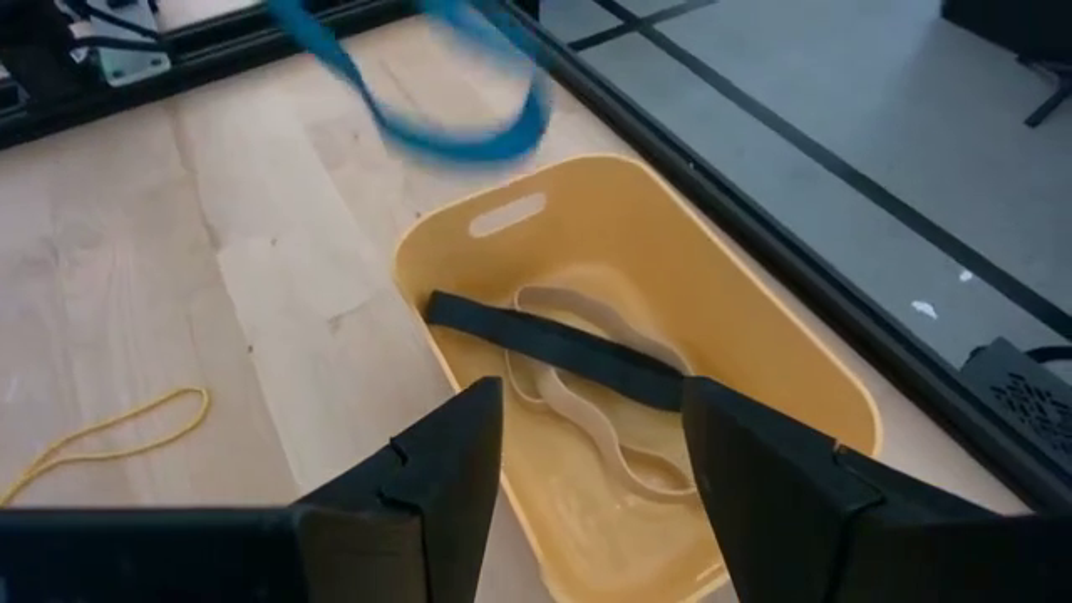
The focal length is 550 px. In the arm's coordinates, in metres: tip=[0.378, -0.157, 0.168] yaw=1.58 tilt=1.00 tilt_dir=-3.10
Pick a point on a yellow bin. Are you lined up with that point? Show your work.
Yellow bin: pixel (587, 226)
Spot straight below the gripper: (582, 571)
Offset right in the picture ≈ 0.011 m
Offset up in the picture ≈ 0.178 m
Picture right, in the arm's axes = (cos(yaw), sin(yaw)) = (cos(1.58), sin(1.58)) = (-0.009, 1.000)
Picture up, in the arm's axes = (-sin(yaw), cos(yaw)) = (-1.000, -0.009)
Move = offset right · picture right + offset up · picture up = 0.011 · (-0.009, 1.000) + 0.178 · (-1.000, -0.009) = (-0.178, 0.009) m
Target = tip + move = (0.378, -0.157) + (-0.178, 0.009) = (0.200, -0.148) m
Distance to move = √((-0.178)² + 0.009²) = 0.178 m
Lined up (within 0.02 m)? 0.178 ≥ 0.02, so no
